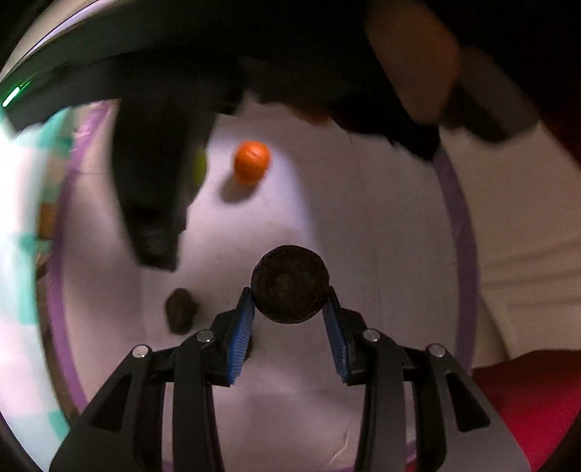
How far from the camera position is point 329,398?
0.542ft

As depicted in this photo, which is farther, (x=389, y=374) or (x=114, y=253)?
(x=114, y=253)

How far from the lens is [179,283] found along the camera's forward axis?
0.629ft

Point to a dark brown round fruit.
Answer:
[289,284]

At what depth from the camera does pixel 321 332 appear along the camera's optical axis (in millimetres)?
184

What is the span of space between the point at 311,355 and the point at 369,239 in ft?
0.39

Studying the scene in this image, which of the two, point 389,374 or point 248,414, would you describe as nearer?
point 389,374

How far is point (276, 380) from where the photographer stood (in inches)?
6.79

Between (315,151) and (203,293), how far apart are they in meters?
0.18

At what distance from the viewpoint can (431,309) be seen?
177 mm

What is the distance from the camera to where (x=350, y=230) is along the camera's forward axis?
0.20 meters

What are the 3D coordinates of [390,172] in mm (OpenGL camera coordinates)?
(105, 70, -209)

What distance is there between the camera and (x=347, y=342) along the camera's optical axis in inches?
2.89

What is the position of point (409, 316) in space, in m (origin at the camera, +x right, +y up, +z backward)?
(0.111, -0.072, -0.177)

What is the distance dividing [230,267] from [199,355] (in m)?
0.13

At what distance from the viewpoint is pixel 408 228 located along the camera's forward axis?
0.641 feet

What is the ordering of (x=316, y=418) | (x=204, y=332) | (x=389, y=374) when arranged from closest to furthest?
(x=389, y=374)
(x=204, y=332)
(x=316, y=418)

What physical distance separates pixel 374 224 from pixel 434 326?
4.73 inches
